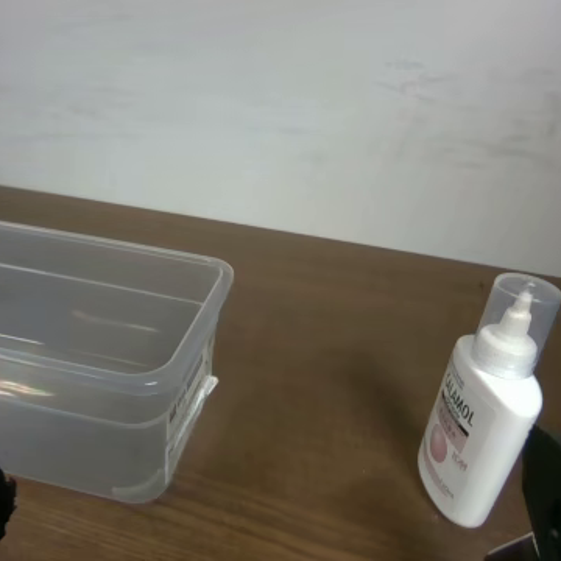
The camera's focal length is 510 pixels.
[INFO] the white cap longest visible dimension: 5.0 cm.
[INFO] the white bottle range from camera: 24.1 cm.
